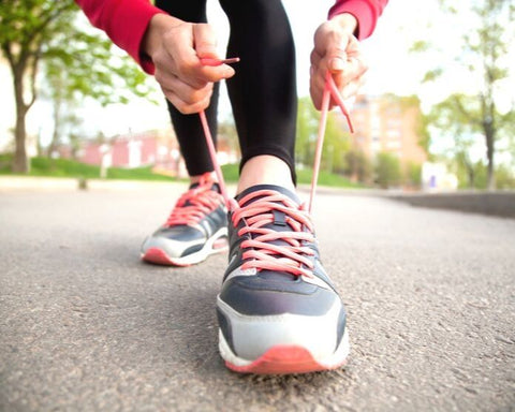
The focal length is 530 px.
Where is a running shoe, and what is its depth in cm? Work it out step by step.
Location: (277, 290)
Edge pixels: (260, 185), (292, 371)
Size in pixels = √((292 − 260)² + (371 − 185)²) = 189 px
Actual size ≈ 15.9 cm
Distance from the camera = focal length × actual size / size in pixels = 530 × 15.9 / 189 = 44.6 cm
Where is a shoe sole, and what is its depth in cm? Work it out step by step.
Location: (284, 359)
Edge pixels: (224, 359), (346, 357)
Size in pixels = √((346 − 224)² + (359 − 357)²) = 122 px
Actual size ≈ 9.0 cm
Distance from the camera = focal length × actual size / size in pixels = 530 × 9.0 / 122 = 39.1 cm
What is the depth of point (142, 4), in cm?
55.7
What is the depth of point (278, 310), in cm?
42.6
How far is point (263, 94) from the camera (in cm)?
59.4
